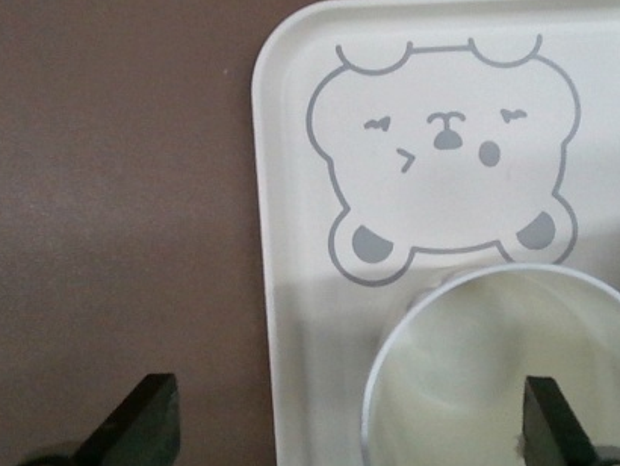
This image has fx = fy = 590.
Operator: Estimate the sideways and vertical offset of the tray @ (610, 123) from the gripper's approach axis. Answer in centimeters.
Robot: right by 9.6 cm / up by 8.1 cm
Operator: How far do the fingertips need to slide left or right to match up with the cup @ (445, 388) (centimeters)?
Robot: right by 3.2 cm
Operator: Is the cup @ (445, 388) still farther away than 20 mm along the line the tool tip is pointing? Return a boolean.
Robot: true
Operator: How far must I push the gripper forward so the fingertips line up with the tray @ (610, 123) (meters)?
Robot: roughly 0.068 m
